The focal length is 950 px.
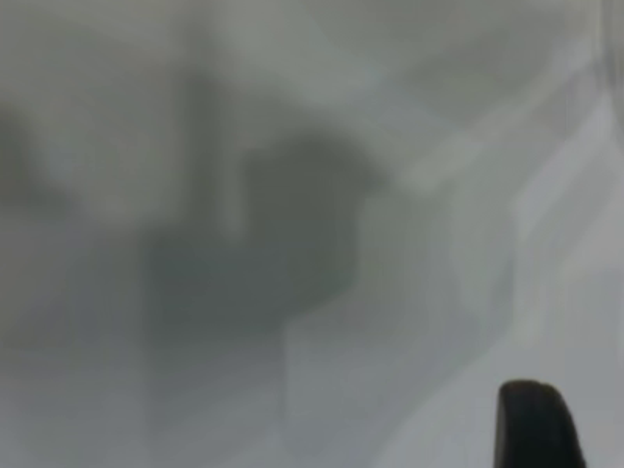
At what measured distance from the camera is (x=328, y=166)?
13.5 cm

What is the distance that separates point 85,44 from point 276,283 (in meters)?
0.044

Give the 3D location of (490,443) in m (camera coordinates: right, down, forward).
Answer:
(0.035, 0.041, 0.184)

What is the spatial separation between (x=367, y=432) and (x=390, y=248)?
0.105 ft

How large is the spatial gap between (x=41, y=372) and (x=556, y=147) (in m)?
0.100

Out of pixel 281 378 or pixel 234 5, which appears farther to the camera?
pixel 281 378

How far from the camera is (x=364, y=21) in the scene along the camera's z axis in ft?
0.434

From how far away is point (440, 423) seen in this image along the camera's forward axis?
172mm

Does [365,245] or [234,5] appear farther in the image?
[365,245]

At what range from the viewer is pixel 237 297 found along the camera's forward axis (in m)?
0.131

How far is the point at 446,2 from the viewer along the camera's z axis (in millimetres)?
142

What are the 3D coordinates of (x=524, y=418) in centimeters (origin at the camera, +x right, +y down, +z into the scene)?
(2.5, 2.2, 11.0)

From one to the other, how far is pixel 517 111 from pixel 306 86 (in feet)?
0.157

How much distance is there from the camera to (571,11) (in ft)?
0.532

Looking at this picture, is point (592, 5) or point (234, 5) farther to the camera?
point (592, 5)

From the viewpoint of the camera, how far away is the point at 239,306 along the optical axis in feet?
0.433

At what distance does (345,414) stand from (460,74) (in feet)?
0.188

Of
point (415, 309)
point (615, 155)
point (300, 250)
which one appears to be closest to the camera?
point (300, 250)

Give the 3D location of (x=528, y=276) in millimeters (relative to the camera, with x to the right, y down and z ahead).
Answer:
(40, 8, 177)

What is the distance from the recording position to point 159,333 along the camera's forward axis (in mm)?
124

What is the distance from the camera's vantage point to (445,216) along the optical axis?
15.6 cm

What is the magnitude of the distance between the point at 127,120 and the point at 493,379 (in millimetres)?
96

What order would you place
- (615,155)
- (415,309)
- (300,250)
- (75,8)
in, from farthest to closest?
(615,155)
(415,309)
(300,250)
(75,8)
